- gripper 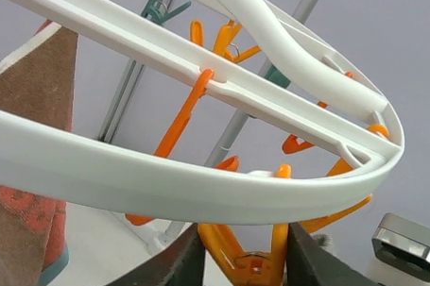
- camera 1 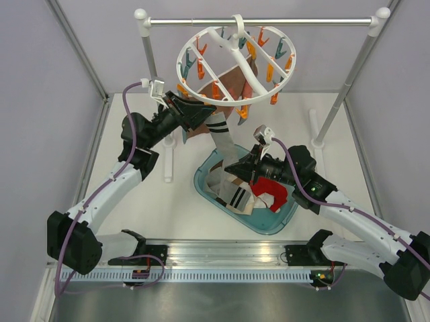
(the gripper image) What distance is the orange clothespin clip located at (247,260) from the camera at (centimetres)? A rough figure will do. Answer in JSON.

{"answer_cm": 13}

